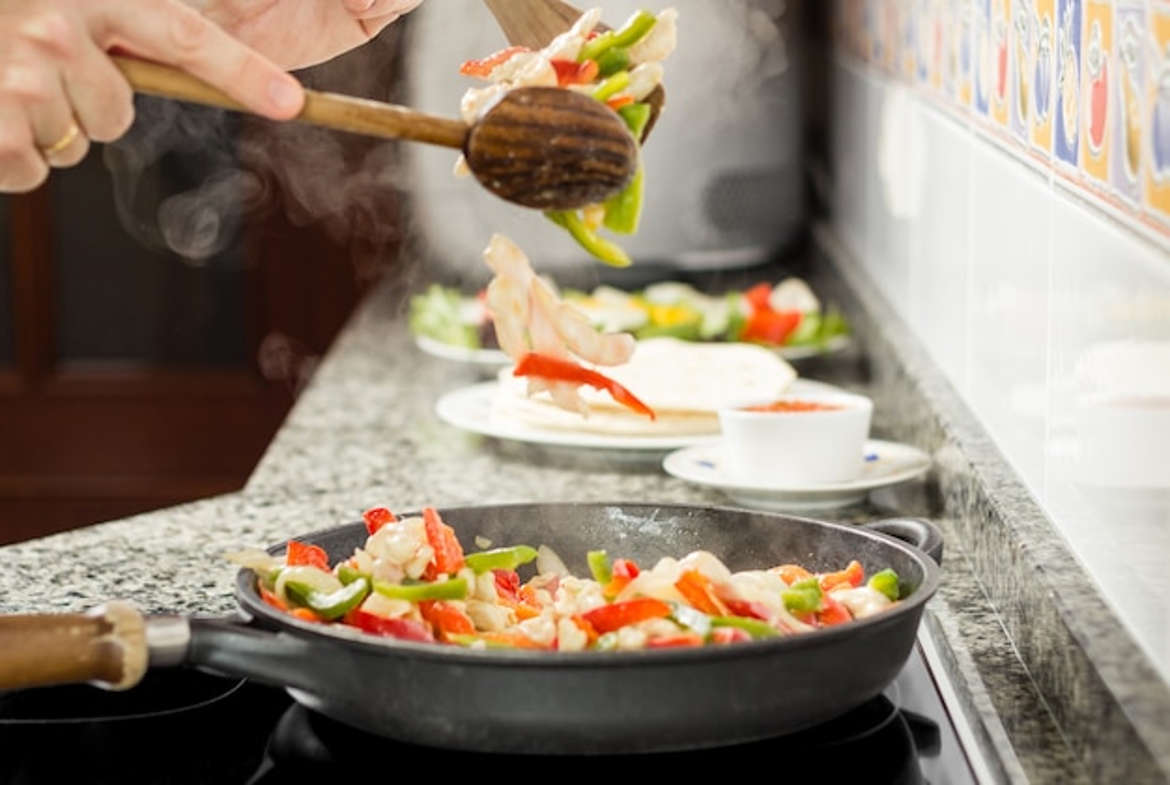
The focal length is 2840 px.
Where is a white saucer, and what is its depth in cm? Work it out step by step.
Position in the image: (800, 498)
Edge pixels: (668, 473), (929, 466)
Apparent size = √((929 - 668)² + (473 - 466)²) = 261 px
Real size ≈ 13.3 cm
Distance = focal length · real size / apparent size = 2840 · 13.3 / 261 = 144.7 cm
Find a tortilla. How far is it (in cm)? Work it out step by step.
Position in the image: (660, 387)
Edge pixels: (496, 410), (795, 372)
Apparent size = √((795 - 496)² + (410 - 372)²) = 301 px
Real size ≈ 17.0 cm
Distance = focal length · real size / apparent size = 2840 · 17.0 / 301 = 160.4 cm
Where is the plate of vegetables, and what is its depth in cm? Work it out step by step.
Position in the image: (645, 318)
Edge pixels: (410, 322), (843, 314)
Apparent size = √((843 - 410)² + (322 - 314)²) = 433 px
Real size ≈ 28.2 cm
Distance = focal length · real size / apparent size = 2840 · 28.2 / 433 = 185.0 cm
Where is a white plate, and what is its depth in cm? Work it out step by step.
Position in the image: (501, 361)
Edge pixels: (423, 350), (849, 342)
Apparent size = √((849 - 423)² + (350 - 342)²) = 426 px
Real size ≈ 27.0 cm
Distance = focal length · real size / apparent size = 2840 · 27.0 / 426 = 180.0 cm
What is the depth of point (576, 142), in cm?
111.0
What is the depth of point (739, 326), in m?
1.83
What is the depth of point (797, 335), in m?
1.80
